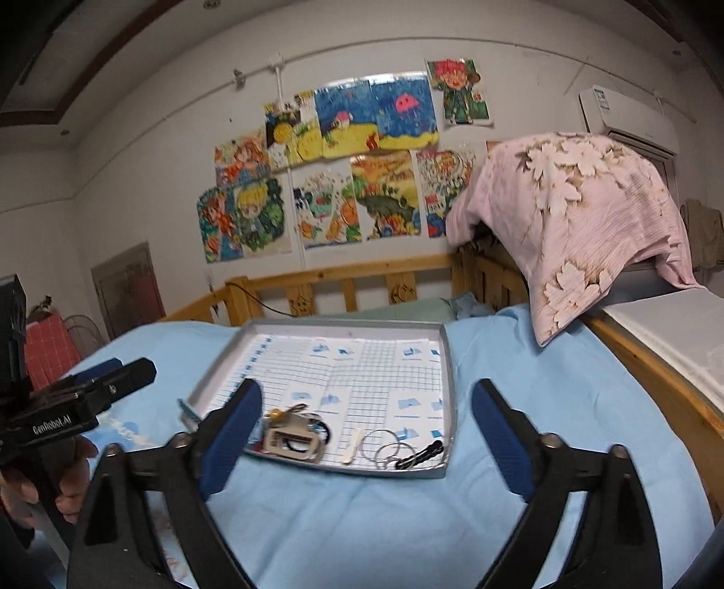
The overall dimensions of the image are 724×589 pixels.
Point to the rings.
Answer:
[385, 446]

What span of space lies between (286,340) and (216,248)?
3.437 ft

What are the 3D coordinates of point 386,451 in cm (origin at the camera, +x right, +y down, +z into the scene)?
(2.4, 16.1, 28.0)

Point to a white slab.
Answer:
(670,335)

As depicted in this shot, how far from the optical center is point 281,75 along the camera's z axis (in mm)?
939

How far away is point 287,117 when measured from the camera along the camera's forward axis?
101.2 cm

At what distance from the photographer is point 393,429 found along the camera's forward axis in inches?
12.02

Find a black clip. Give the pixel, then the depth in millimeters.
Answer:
(426, 453), 264 millimeters

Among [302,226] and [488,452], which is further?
[302,226]

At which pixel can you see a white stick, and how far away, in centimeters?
(354,446), 28.9 centimeters

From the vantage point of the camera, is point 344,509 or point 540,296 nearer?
point 344,509

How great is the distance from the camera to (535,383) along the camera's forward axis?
0.290 meters

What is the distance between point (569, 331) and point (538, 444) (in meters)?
0.361

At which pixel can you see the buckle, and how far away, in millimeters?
(292, 436), 280 millimeters

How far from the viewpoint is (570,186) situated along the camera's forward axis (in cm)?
33.3

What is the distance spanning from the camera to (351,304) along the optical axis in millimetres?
1219

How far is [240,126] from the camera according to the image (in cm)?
103.9

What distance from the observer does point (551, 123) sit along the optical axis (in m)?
0.865

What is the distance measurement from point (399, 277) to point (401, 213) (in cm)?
27.0

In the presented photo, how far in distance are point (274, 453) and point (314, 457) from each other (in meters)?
0.044

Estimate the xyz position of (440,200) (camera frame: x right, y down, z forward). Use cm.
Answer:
(31.7, -43.6, 107.2)

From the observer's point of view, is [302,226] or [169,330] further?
[302,226]
